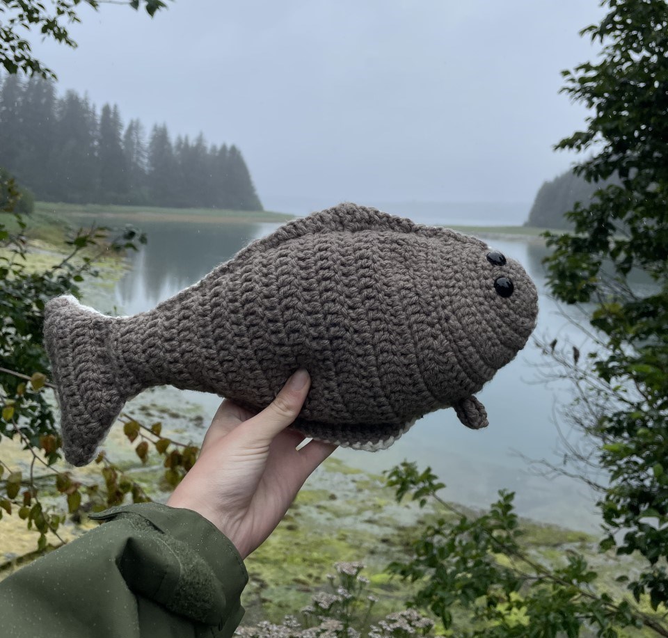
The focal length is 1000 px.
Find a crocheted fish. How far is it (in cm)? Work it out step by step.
Location: (312, 318)
Edges: (54, 367), (534, 300)
Size in the image = sqrt((534 - 54)**2 + (367 - 300)**2) = 485 px
Actual size ~ 35.0 cm
Distance = focal length * actual size / size in the image = 1000 * 35.0 / 485 = 72.2 cm
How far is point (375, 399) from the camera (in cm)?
71.7
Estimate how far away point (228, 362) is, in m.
0.72
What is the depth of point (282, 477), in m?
0.80
